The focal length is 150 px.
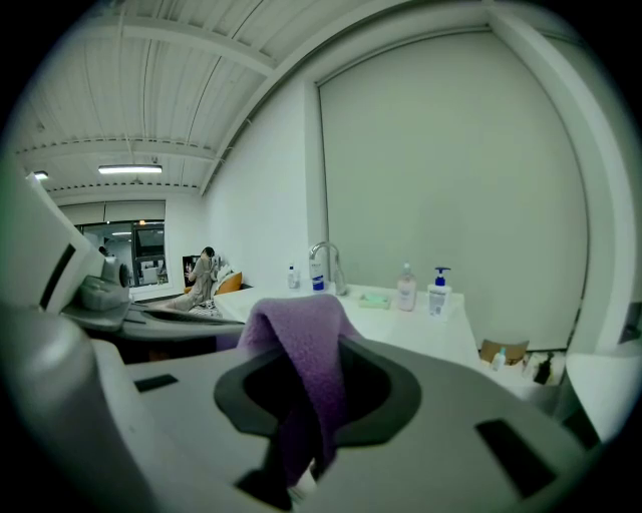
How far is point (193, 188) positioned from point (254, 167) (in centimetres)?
344.2

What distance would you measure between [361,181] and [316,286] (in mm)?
659

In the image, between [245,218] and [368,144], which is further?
[245,218]

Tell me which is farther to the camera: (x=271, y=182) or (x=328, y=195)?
(x=271, y=182)

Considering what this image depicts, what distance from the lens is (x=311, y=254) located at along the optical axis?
2.084ft

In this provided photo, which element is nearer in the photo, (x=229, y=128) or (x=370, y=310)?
(x=370, y=310)

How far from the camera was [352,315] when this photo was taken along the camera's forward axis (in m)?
0.530

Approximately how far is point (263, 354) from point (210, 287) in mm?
2326

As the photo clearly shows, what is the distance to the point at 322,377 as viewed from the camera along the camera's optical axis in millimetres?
76

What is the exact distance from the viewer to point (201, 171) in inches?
101.40

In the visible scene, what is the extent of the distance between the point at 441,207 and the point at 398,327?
59.2cm

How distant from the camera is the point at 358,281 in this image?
2.988ft

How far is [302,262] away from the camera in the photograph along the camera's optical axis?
0.945m

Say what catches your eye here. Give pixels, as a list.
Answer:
- fuzzy purple cloth (300, 336)

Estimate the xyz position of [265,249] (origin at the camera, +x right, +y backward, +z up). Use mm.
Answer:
(-481, -1236, 71)

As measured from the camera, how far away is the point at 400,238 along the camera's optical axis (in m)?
0.735

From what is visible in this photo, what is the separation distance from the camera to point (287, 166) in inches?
39.00

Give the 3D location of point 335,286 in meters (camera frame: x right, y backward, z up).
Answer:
(0.062, -0.693, -0.129)
